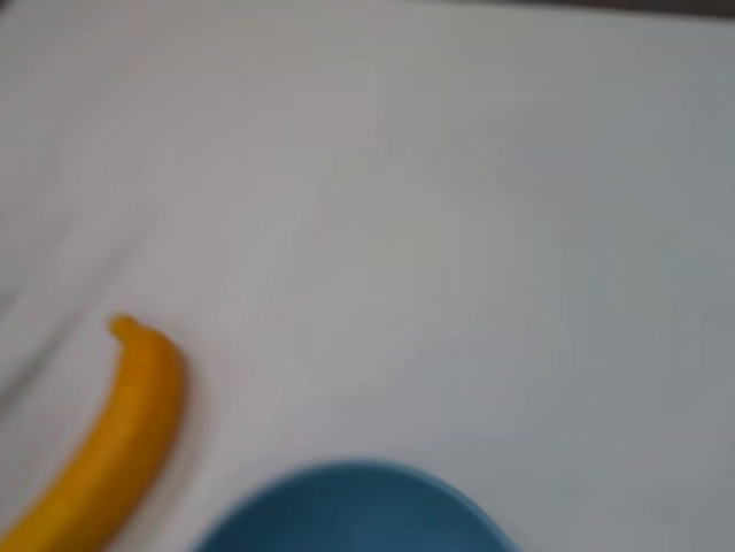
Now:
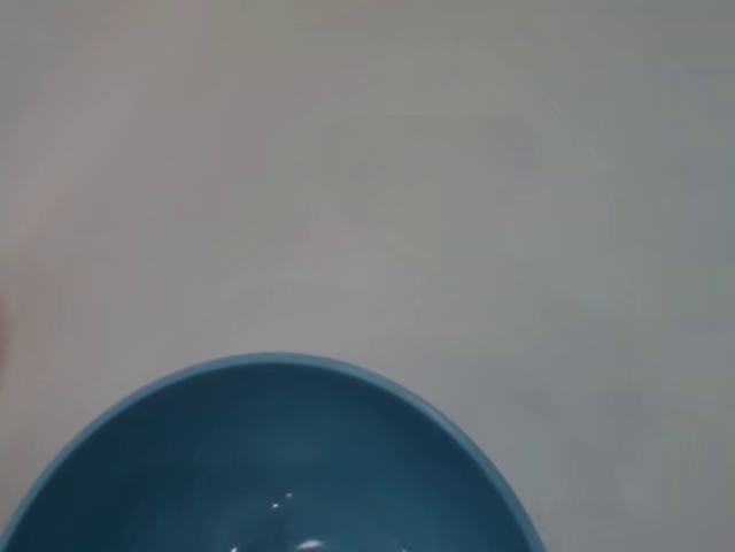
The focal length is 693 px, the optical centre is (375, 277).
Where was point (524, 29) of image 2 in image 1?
[668, 134]
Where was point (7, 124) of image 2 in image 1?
[202, 209]
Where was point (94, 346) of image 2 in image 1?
[287, 418]
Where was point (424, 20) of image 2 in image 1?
[571, 121]
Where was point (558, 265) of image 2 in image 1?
[704, 373]
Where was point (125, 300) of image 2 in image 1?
[310, 378]
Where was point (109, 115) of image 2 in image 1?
[288, 205]
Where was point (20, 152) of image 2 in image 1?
[214, 236]
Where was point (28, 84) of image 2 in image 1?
[217, 172]
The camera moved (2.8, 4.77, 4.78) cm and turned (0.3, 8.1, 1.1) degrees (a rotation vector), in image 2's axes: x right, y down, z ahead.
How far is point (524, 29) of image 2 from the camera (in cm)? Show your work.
Match in image 1: (668, 134)
Lens distortion: small
With the camera's turn undone = (668, 134) rotated by (-0.3, -8.1, -1.1) degrees = (556, 140)
Disparity in y = 140 - 29 = 111 px
Pixels from centre = 140 - 277 = -137 px
Depth = (focal length * move down - pixels from centre * move ahead) / disparity = (693 * 4.77 - (-137) * 4.78) / 111 = (3305.61 - (-654.86)) / 111 = 3960.47 / 111 = 35.7 cm
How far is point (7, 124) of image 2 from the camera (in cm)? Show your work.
Match in image 1: (202, 209)
Lens distortion: small
With the camera's turn undone = (202, 209) rotated by (-0.3, -8.1, -1.1) degrees = (92, 214)
Disparity in y = 214 - 124 = 90 px
Pixels from centre = 214 - 277 = -63 px
Depth = (focal length * move down - pixels from centre * move ahead) / disparity = (693 * 4.77 - (-63) * 4.78) / 90 = (3305.61 - (-301.14)) / 90 = 3606.75 / 90 = 40.1 cm
